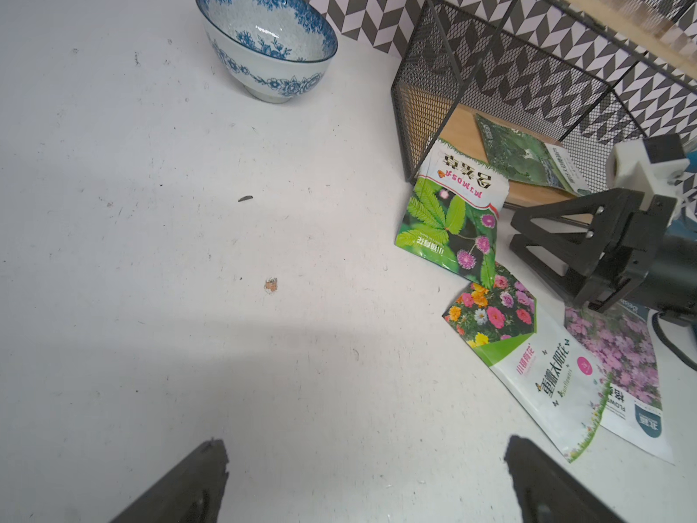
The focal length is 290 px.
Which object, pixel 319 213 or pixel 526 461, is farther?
pixel 319 213

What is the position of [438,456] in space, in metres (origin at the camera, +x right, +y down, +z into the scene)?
(0.061, 0.124, 0.195)

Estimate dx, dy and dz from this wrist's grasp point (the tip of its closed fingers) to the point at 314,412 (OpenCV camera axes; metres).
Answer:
(-0.020, 0.036, 0.088)

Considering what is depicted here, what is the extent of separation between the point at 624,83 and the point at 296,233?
647 mm

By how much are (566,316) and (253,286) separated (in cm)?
31.3

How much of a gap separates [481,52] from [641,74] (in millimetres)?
296

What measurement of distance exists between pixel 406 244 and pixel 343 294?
0.08m

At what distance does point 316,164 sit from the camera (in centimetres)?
28.4

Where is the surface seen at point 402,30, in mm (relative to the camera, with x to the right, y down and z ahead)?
(78, -313, 437)

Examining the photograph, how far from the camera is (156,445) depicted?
0.15 meters

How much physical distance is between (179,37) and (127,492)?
36.1cm

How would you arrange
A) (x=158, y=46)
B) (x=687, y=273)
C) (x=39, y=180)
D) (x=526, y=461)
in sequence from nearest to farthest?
(x=526, y=461) → (x=39, y=180) → (x=687, y=273) → (x=158, y=46)

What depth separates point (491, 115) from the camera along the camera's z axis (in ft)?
1.47

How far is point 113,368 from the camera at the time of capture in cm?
15.6

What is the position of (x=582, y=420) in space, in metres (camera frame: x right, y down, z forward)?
(0.200, 0.127, 0.247)

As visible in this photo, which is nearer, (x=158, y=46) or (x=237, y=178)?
(x=237, y=178)

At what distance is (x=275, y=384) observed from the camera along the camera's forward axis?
7.12 inches

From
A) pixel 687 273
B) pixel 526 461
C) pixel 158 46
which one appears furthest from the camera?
pixel 158 46

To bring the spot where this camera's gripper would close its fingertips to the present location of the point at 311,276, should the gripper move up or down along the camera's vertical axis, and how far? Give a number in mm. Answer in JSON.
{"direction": "up", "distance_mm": 42}

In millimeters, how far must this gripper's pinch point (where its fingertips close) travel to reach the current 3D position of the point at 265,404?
98

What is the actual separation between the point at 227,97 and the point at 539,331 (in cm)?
36.5

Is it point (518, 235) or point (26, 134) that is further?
point (518, 235)

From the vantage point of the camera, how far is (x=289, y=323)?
0.20 metres

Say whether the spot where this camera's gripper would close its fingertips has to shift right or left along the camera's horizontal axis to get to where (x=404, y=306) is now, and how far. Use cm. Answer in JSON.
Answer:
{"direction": "right", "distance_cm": 4.8}

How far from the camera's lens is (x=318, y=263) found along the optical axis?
23.2 centimetres

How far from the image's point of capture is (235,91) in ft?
0.96

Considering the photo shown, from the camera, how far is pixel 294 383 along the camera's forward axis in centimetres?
18.5
